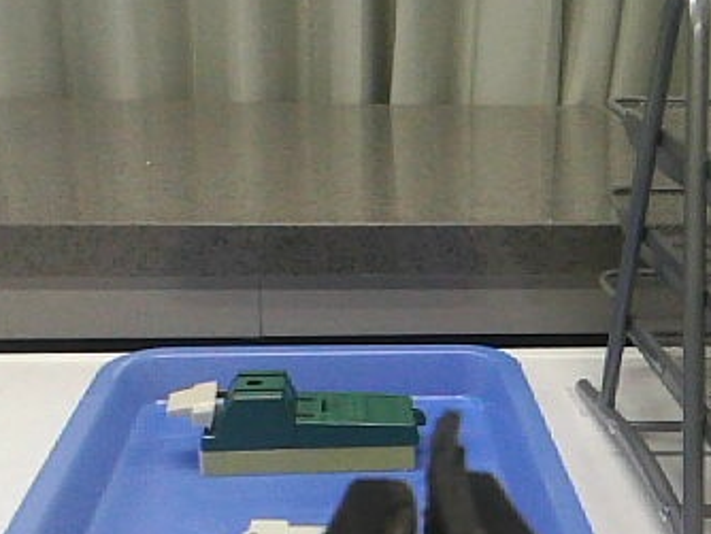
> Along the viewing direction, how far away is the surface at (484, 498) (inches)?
That's 4.3 in.
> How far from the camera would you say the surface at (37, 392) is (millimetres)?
I'd estimate 694 mm.
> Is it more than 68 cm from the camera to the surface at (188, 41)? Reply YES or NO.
YES
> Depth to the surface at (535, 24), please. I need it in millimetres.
The camera is 1285 mm from the surface at (535, 24).
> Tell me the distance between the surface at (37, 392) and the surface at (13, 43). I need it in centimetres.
My estimate is 74.0 cm.
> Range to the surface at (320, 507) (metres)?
It's about 0.543 m away.
